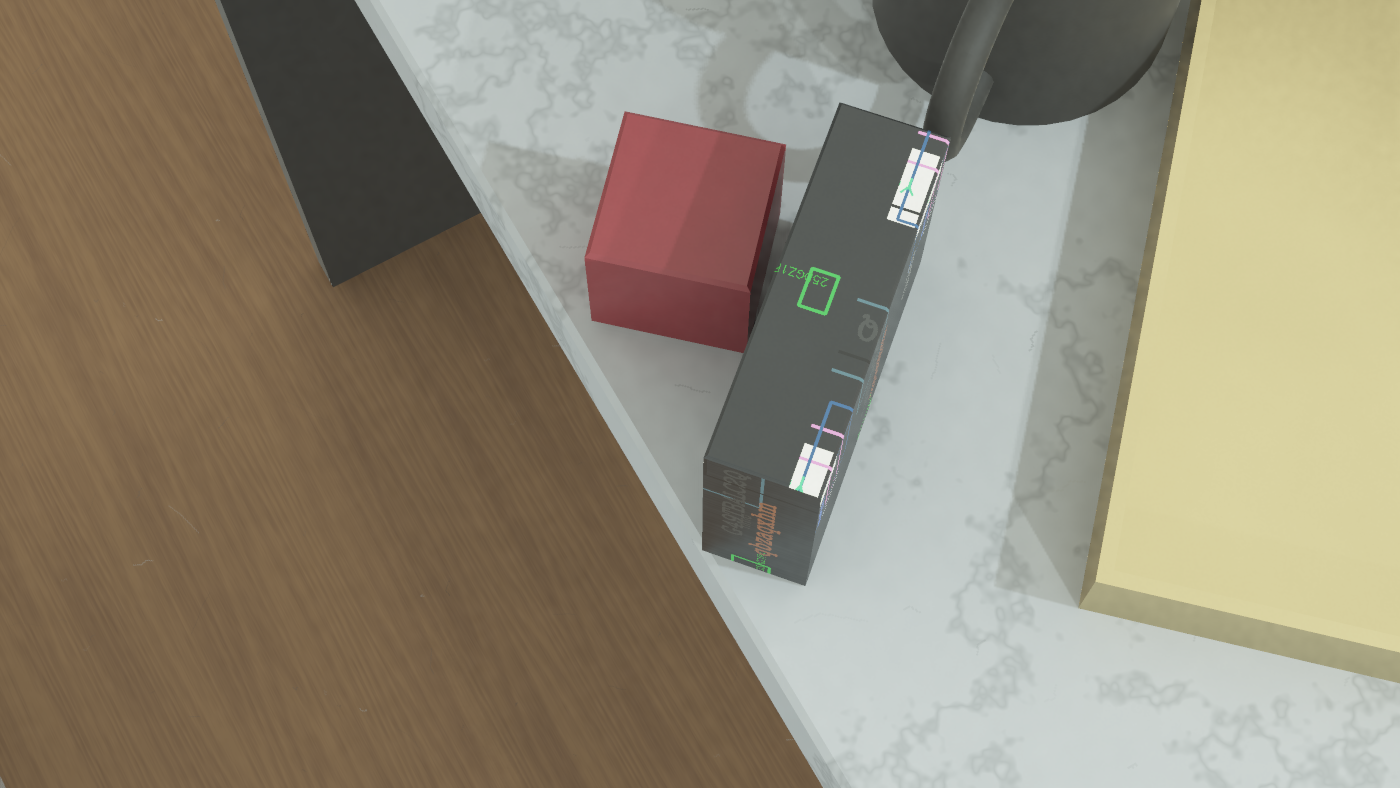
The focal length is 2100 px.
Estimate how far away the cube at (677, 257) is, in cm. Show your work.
Physical size ≈ 5.6 cm
Opposite edges: (661, 334), (705, 128)
Size in pixels = √((705 - 661)² + (334 - 128)²) = 211 px
Distance = focal length × physical size / size in pixels = 2100 × 5.6 / 211 = 55.7 cm
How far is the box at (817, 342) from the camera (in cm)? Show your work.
Physical size ≈ 11.7 cm
Opposite edges: (740, 562), (896, 121)
Size in pixels = √((896 - 740)² + (562 - 121)²) = 468 px
Distance = focal length × physical size / size in pixels = 2100 × 11.7 / 468 = 52.5 cm
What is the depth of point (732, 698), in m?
1.201
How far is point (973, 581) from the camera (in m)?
0.537
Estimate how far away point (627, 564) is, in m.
1.229
